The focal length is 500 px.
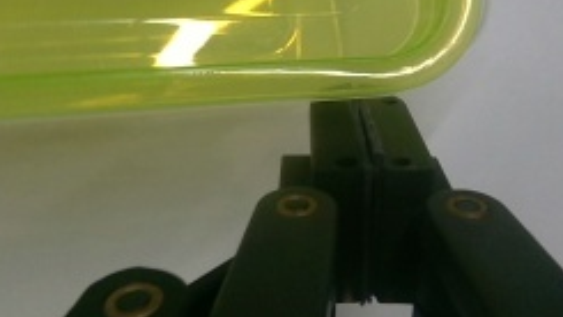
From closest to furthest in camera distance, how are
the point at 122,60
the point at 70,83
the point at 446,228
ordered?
the point at 446,228 → the point at 70,83 → the point at 122,60

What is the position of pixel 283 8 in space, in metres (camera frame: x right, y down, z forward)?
(0.001, -0.044, 0.146)

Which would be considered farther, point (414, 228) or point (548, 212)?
point (548, 212)

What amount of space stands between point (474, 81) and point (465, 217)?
88mm

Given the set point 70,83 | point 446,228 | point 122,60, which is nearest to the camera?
point 446,228

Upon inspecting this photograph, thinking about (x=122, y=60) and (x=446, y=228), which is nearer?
(x=446, y=228)

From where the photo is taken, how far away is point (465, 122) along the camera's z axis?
0.145m

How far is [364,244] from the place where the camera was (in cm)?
8.5

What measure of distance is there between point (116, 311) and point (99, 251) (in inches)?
2.71

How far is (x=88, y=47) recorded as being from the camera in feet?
0.445

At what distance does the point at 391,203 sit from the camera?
8.2 centimetres

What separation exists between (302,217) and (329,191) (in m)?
0.011

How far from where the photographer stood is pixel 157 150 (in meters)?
0.132

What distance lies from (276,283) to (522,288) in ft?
0.098

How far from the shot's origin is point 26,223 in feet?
0.407

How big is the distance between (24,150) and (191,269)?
51 millimetres

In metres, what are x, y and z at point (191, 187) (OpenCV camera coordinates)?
(-0.023, 0.007, 0.131)

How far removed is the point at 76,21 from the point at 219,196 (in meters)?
0.060

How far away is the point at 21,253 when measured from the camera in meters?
0.123

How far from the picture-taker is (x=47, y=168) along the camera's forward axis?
12.7 centimetres

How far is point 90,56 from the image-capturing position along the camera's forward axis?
0.443ft

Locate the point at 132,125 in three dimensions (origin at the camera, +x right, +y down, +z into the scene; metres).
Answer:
(-0.038, -0.009, 0.132)

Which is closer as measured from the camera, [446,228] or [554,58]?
[446,228]
